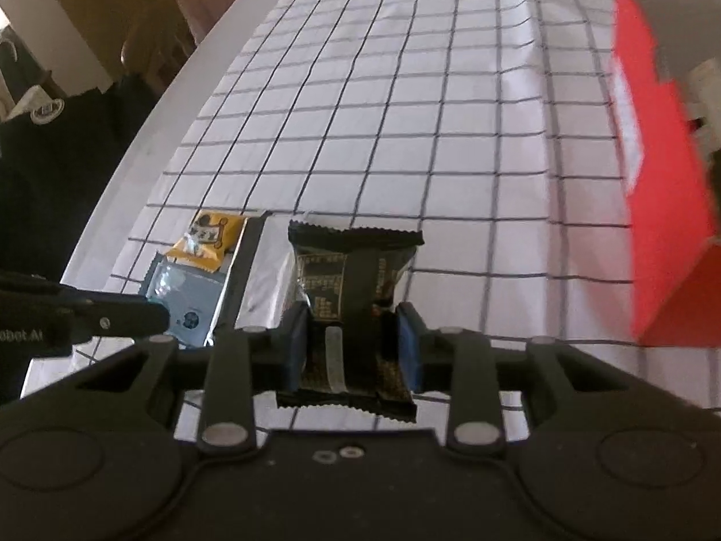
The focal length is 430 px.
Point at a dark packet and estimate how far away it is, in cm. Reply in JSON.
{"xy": [351, 279], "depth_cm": 13.1}
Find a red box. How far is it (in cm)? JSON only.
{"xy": [666, 188], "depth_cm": 15.4}
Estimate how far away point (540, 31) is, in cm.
34.8
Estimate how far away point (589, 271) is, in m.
0.218
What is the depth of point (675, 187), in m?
0.142
